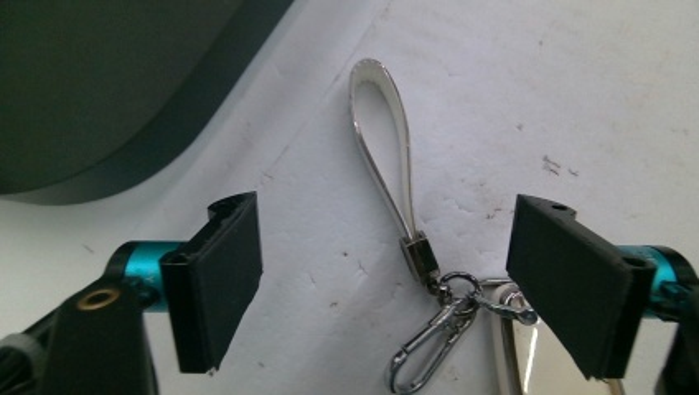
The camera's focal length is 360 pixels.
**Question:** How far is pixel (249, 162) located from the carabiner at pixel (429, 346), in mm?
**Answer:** about 107mm

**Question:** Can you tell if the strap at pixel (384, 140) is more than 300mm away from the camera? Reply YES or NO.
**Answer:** NO

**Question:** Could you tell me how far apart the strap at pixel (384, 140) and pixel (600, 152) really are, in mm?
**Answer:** about 94mm

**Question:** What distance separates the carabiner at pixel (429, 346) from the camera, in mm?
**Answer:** about 141mm

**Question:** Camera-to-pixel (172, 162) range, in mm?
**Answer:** about 156mm

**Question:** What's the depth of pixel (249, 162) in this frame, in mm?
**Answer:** about 156mm

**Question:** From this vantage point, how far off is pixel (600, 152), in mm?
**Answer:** about 154mm

